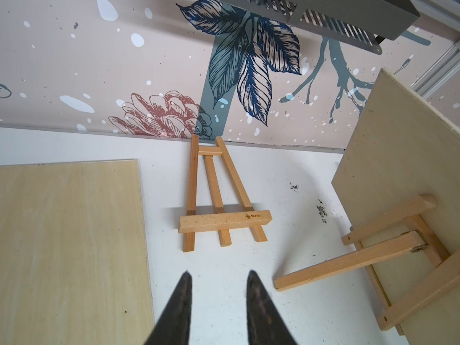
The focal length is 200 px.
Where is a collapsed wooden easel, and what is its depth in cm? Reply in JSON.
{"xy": [220, 221], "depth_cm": 37.5}
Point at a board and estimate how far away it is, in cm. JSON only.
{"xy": [409, 155], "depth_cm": 26.8}
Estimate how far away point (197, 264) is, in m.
0.364
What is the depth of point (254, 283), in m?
0.083
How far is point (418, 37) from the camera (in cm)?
50.6
